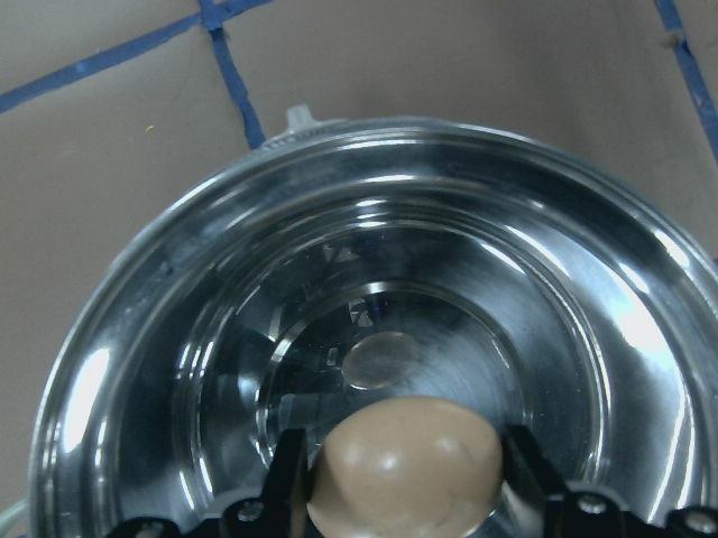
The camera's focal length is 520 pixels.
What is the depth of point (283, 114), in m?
0.29
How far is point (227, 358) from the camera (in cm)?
23.7
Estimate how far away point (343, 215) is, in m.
0.20
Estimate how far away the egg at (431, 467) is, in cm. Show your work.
Real span ≈ 5.4 cm
Edge pixels: (313, 467), (500, 467)
Apparent span = 500 - 313 = 187 px
Depth = focal length * real span / apparent span = 520 * 5.4 / 187 = 15.0 cm
